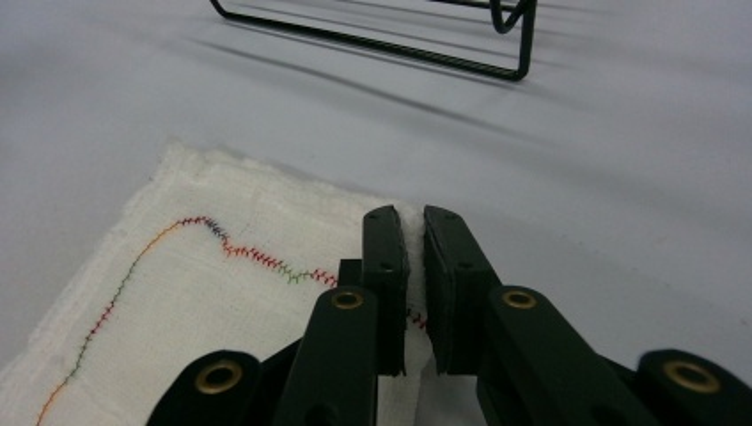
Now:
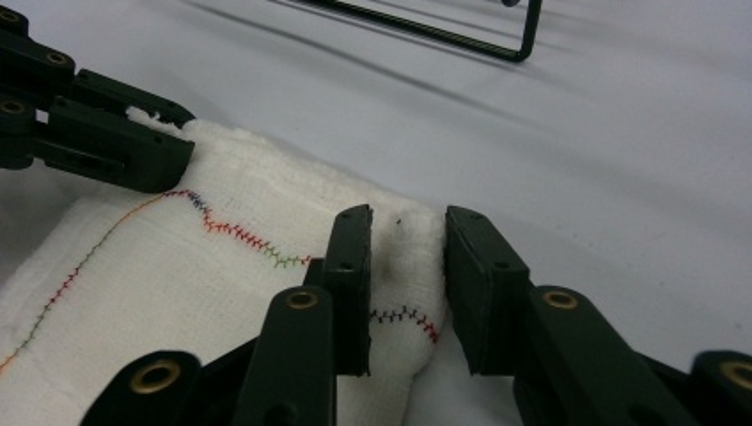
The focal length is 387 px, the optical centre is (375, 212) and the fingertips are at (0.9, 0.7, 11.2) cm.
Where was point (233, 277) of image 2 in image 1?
[253, 296]
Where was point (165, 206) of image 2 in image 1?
[184, 235]
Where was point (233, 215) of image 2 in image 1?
[249, 239]
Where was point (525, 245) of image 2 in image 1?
[536, 254]
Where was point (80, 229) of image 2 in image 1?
[108, 264]
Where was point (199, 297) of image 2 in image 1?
[224, 317]
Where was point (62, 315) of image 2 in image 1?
[103, 343]
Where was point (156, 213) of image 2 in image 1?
[178, 243]
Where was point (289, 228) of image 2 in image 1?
[300, 246]
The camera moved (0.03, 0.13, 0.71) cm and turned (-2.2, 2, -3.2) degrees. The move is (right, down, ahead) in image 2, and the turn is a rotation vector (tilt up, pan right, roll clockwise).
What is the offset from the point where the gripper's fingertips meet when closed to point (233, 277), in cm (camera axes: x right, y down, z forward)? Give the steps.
In image 1: (253, 296)
Lens distortion: small
Corrected for the turn = (253, 296) rotated by (2.2, -2, 3.2) degrees = (235, 274)
Parallax in y = 274 - 277 = -3 px, too small to triangulate
Depth ≈ 9.9 cm
Right of the camera = (x - centre x) · depth / focal length = (233 - 375) · 9.9 / 387 = -3.6 cm
Down from the camera = (y - centre y) · depth / focal length = (277 - 212) · 9.9 / 387 = 1.7 cm
From the fingertips = (right, down, depth) - fingertips = (-3.6, 1.7, 9.9) - (0.9, 0.7, 11.2) = (-4.5, 1.0, -1.3) cm
Between the fingers? maybe
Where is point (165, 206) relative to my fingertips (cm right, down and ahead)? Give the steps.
In image 1: (184, 235)
Lens distortion: small
Corrected for the turn = (184, 235) rotated by (2.2, -2, 3.2) degrees = (167, 209)
Parallax in y = 209 - 206 = 3 px, too small to triangulate
Depth ≈ 12.2 cm
Right of the camera = (x - centre x) · depth / focal length = (165 - 375) · 12.2 / 387 = -6.6 cm
Down from the camera = (y - centre y) · depth / focal length = (206 - 212) · 12.2 / 387 = -0.2 cm
From the fingertips = (right, down, depth) - fingertips = (-6.6, -0.2, 12.2) - (0.9, 0.7, 11.2) = (-7.5, -0.9, 1.0) cm
Between the fingers? no
